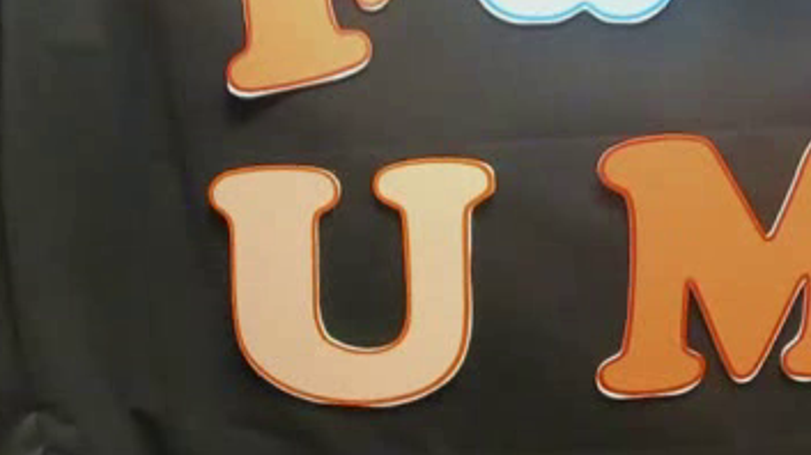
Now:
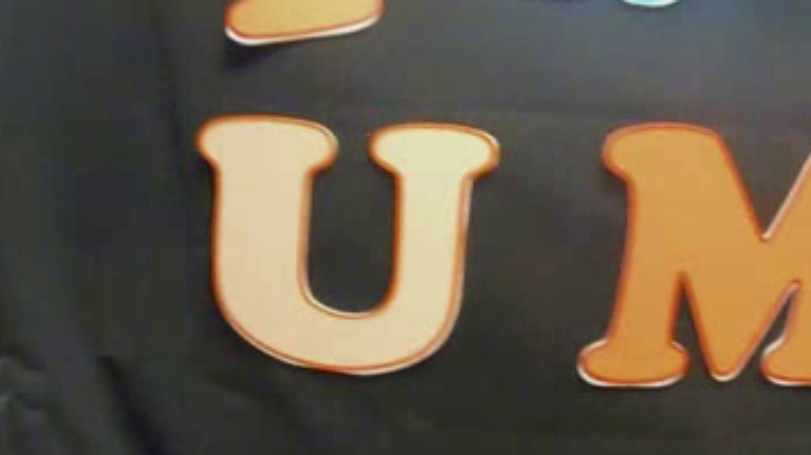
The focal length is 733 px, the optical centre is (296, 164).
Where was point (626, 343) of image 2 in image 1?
[641, 354]
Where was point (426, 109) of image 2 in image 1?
[423, 144]
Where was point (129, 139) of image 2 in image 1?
[143, 196]
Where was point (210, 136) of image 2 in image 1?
[219, 189]
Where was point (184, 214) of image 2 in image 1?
[201, 265]
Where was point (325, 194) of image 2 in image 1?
[333, 235]
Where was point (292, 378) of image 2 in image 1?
[318, 416]
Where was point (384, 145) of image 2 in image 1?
[386, 183]
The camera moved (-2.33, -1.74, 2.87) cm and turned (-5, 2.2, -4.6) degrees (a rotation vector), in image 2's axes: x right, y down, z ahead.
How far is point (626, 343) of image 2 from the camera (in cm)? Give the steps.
Match in image 1: (641, 354)
Lens distortion: too large to triangulate
Depth by eye ≈ 66.0 cm
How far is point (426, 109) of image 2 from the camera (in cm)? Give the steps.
Match in image 1: (423, 144)
Lens distortion: too large to triangulate
Depth by eye ≈ 72.8 cm
